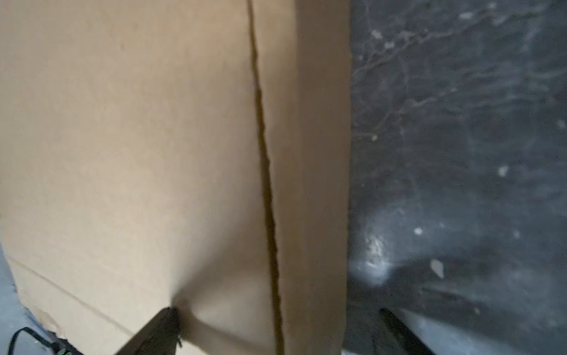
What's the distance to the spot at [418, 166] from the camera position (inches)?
3.4

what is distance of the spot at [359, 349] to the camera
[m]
0.119

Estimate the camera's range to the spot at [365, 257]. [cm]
10.5

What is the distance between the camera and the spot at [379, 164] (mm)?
92

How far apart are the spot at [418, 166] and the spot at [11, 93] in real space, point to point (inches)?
6.8

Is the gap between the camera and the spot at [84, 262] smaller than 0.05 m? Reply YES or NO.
NO

